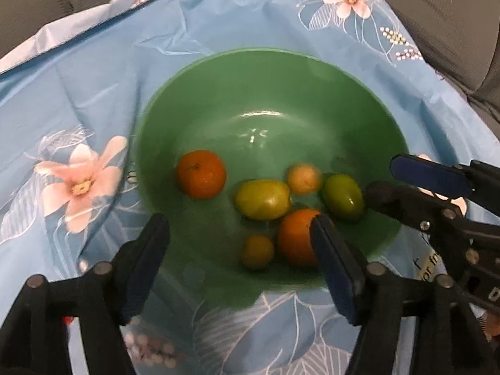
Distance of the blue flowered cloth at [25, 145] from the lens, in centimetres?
23.4
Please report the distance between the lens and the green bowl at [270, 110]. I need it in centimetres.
26.1
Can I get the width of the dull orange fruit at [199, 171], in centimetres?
3.9
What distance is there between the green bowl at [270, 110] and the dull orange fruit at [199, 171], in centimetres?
10.8
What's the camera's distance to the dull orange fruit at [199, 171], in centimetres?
19.8
